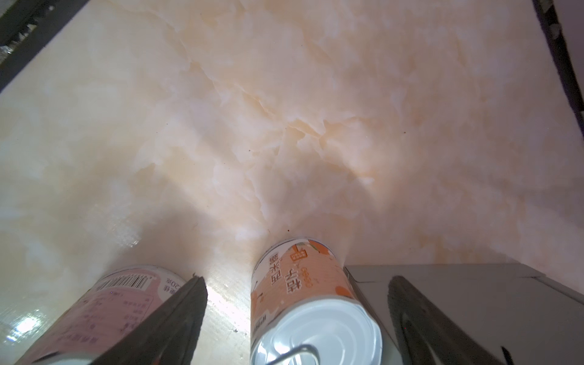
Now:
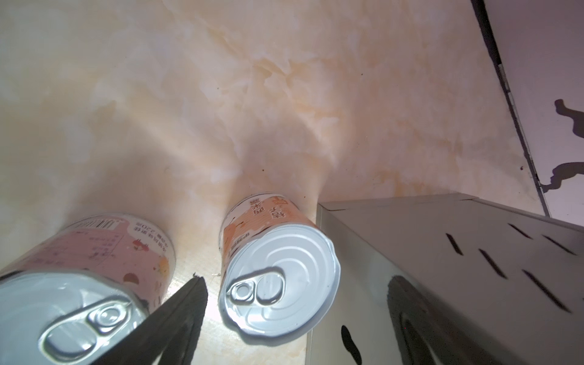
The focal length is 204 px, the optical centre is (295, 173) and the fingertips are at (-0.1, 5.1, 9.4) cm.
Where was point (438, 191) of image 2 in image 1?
[490, 259]
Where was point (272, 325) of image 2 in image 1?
out of view
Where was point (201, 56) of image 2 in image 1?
[236, 120]
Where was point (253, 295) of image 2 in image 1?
out of view
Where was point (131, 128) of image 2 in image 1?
[167, 188]
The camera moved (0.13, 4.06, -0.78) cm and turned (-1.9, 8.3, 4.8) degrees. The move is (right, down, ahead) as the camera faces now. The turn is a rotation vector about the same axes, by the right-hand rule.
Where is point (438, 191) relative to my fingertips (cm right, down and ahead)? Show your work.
Same point in image 1: (490, 259)
Lens distortion: small, but non-square pixels can throw off triangulation
Depth by eye ≈ 25.2 cm
Right of the camera = (x − centre x) × depth / focal length = (438 − 295) × 25.2 / 204 = 17.7 cm
Down from the camera = (y − centre y) × depth / focal length = (191 − 173) × 25.2 / 204 = 2.2 cm
Offset = (right, down, depth) − fingertips = (17.7, 2.2, 25.2) − (-0.1, 5.1, 9.4) = (17.8, -2.9, 15.8) cm
Would closing now pinch that exact spot? no
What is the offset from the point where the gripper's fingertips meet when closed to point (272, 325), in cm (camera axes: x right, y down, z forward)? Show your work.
Same point in image 1: out of view, so can't triangulate
Depth by eye ≈ 12.0 cm
Right of the camera ≈ -1.4 cm
Down from the camera ≈ 8.4 cm
Offset = (right, down, depth) − fingertips = (-1.4, 8.4, 12.0) − (-0.1, 5.1, 9.4) = (-1.3, 3.3, 2.6) cm
Would closing now pinch that exact spot? no
